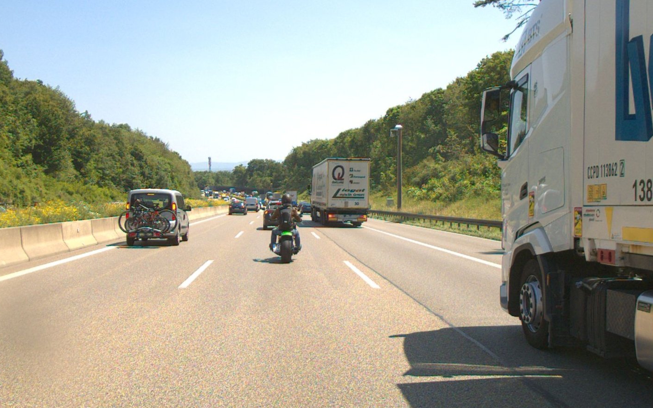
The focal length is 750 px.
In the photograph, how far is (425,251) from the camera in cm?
2385

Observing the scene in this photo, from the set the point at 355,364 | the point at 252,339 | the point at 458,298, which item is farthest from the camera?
the point at 458,298

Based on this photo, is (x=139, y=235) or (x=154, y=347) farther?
(x=139, y=235)

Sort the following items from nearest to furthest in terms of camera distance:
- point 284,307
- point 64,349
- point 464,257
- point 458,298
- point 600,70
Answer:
point 600,70, point 64,349, point 284,307, point 458,298, point 464,257

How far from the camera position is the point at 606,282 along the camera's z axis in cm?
684

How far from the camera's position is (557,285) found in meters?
7.67

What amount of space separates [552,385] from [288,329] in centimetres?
349

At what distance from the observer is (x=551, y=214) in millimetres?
7654

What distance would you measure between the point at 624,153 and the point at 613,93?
52 centimetres

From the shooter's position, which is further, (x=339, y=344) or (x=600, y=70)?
(x=339, y=344)

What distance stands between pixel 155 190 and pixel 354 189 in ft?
71.3

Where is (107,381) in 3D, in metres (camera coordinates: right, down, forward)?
(-1.86, 1.44, 6.30)

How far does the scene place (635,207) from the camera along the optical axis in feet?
19.1

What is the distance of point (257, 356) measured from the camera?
741 cm

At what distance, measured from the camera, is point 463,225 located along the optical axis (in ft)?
138

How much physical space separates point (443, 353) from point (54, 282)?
28.7 ft

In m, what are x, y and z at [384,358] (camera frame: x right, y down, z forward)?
(0.58, 1.47, 7.56)

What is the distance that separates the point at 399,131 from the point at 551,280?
64.9 meters

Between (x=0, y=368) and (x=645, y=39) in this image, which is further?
(x=0, y=368)

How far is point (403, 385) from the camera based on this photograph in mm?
6456

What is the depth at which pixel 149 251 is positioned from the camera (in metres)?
22.8

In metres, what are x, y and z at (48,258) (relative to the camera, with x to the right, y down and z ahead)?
(-7.30, 1.36, 19.39)

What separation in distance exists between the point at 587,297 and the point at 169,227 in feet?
61.1
